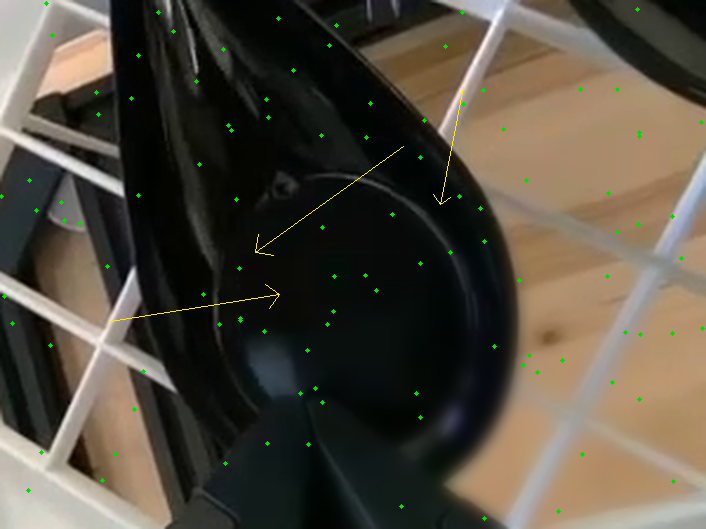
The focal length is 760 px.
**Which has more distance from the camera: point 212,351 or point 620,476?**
point 620,476

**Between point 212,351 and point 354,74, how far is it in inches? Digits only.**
1.7

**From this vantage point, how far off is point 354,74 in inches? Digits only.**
4.3

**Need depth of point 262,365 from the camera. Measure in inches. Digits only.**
4.4

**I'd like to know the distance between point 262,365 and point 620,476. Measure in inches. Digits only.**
6.9

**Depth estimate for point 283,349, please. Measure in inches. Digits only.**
4.4

